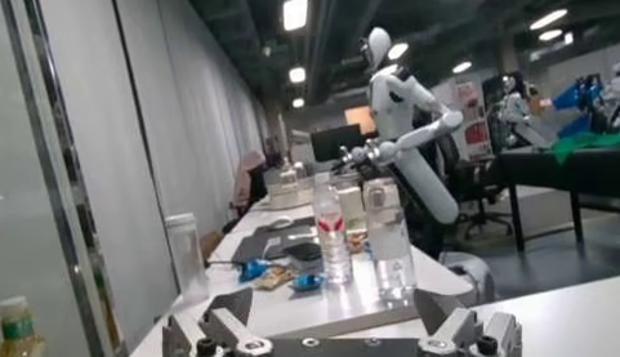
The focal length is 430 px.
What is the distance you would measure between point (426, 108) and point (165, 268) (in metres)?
1.96

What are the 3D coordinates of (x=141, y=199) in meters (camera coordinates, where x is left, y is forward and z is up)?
(1.070, 2.679, -0.132)

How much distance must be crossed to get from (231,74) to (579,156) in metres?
6.00

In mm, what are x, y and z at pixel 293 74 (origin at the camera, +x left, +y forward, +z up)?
(283, 7279, 1758)

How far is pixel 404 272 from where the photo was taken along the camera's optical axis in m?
0.70

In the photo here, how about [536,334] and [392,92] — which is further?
[392,92]

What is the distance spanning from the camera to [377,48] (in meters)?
2.20

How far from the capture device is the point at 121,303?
7.078 feet

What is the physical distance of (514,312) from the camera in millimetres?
575

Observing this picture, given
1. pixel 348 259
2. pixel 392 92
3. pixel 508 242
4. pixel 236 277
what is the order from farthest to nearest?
pixel 508 242 → pixel 392 92 → pixel 236 277 → pixel 348 259

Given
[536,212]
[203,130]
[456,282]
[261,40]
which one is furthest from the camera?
[261,40]

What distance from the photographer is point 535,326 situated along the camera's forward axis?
53.0 centimetres

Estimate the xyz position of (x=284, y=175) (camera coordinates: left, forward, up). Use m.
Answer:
(0.134, 2.225, 0.012)

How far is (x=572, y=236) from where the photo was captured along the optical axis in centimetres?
324.6

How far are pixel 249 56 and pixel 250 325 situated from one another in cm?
706.6

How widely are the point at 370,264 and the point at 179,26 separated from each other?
4.41m

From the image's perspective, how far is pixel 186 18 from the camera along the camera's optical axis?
507.6cm

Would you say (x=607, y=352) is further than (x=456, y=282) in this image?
No

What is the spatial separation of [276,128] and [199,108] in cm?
272.7

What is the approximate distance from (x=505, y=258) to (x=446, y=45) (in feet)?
17.44

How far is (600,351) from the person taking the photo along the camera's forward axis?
17.78 inches

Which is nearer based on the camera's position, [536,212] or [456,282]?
[456,282]

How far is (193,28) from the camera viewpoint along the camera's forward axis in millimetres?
5358
